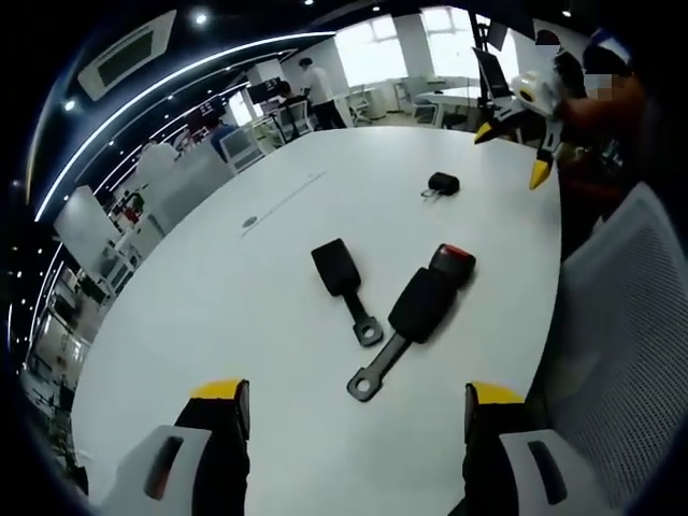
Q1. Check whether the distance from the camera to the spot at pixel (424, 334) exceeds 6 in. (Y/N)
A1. Y

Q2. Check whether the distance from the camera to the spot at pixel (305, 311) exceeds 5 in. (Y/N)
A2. Y

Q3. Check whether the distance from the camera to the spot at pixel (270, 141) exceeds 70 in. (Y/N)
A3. Y

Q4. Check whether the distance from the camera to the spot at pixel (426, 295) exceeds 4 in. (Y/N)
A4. Y

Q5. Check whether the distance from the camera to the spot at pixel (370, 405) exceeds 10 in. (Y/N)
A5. N

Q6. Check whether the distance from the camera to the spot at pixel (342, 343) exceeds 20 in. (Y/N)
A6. N

